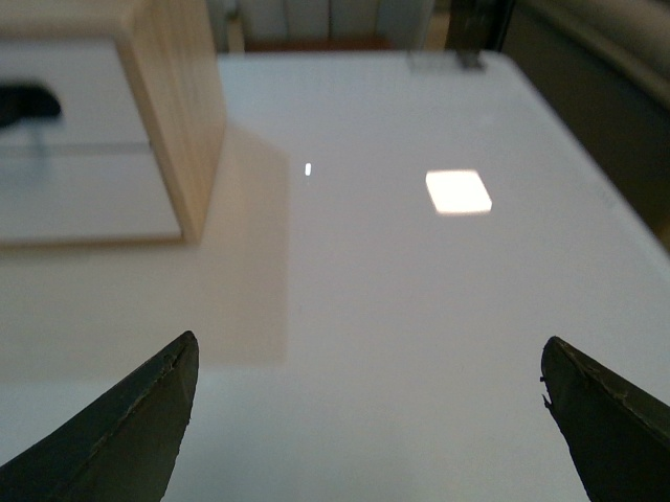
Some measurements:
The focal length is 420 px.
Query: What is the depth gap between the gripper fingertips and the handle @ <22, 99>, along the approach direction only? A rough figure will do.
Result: approx. 23 centimeters
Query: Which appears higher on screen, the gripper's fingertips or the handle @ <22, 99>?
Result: the handle @ <22, 99>
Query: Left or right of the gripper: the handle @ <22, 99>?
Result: left
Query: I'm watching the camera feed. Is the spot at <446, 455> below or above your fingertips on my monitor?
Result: below
